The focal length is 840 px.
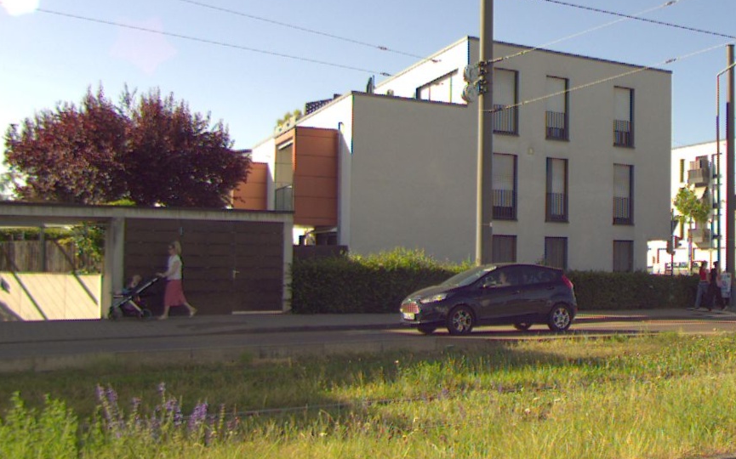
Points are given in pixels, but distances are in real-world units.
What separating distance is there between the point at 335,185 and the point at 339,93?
116 inches

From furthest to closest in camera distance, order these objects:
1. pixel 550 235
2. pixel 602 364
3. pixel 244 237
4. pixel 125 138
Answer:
1. pixel 550 235
2. pixel 125 138
3. pixel 244 237
4. pixel 602 364

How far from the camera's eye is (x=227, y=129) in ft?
97.5

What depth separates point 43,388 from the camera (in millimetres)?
8578

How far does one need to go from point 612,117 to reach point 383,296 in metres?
13.7

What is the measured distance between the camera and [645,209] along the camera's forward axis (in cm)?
3211

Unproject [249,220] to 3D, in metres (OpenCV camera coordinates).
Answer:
(-2.96, -0.21, 22.39)

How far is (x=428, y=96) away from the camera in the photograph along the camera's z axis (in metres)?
28.4

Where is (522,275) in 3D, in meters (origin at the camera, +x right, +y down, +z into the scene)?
(3.29, 0.95, 17.55)

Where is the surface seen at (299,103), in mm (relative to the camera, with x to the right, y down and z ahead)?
(-2706, -4957, 35206)

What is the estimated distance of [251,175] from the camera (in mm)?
38412

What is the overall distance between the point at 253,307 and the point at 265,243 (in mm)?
1609

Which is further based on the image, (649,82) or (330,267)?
(649,82)

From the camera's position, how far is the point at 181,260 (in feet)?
68.1

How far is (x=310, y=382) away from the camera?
970 cm

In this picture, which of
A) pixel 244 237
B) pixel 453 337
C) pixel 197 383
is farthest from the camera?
pixel 244 237

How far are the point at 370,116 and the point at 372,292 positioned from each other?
264 inches

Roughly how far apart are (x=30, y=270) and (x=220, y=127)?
298 inches

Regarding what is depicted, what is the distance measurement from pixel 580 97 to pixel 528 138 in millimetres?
2908

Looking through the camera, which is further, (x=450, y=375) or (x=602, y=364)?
(x=602, y=364)

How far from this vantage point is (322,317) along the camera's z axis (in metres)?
19.8

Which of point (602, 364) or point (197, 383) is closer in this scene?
point (197, 383)

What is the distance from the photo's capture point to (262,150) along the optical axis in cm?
3889
